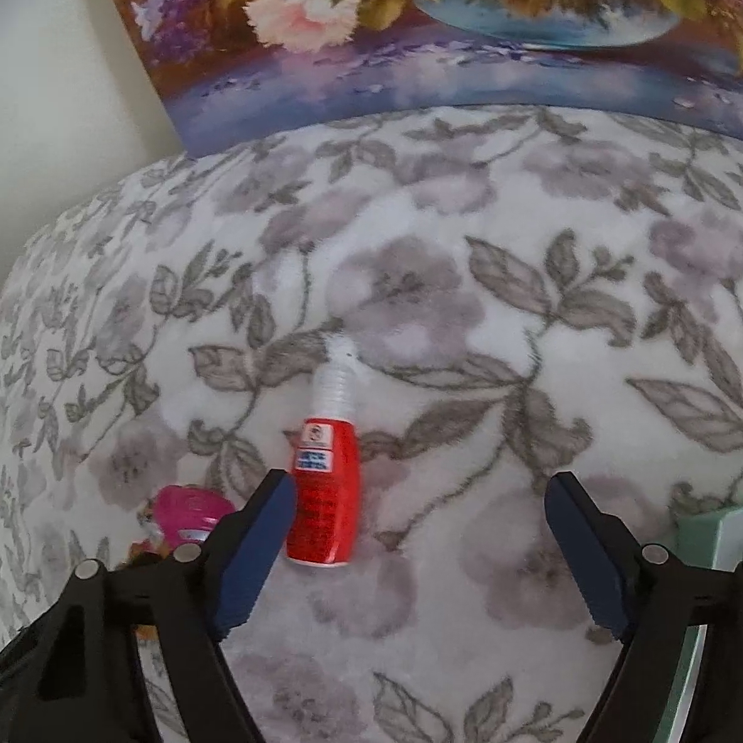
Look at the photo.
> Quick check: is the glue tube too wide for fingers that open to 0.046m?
Nope.
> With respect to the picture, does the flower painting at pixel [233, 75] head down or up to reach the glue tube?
down
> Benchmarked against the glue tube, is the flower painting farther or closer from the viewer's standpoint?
farther
